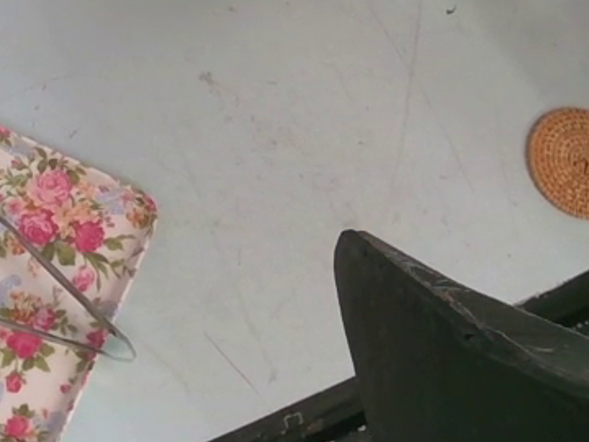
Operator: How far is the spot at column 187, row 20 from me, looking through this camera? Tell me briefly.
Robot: 597 mm.
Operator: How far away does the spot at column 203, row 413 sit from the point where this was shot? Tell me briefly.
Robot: 531 mm, roughly.
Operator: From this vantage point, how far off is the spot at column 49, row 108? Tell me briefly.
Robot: It's about 547 mm away.
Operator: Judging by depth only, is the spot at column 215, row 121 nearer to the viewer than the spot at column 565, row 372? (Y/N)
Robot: N
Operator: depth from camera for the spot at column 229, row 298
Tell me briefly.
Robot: 555 mm or so.
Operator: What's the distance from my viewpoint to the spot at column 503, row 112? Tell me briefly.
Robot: Somewhere near 657 mm.
